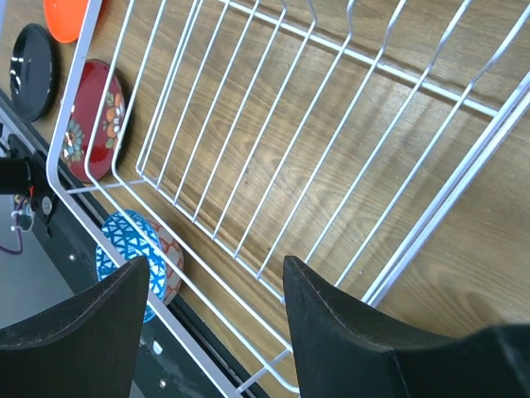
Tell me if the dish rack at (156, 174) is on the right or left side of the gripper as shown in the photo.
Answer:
left
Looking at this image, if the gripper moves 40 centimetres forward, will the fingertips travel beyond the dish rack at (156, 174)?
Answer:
yes
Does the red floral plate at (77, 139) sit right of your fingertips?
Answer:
no
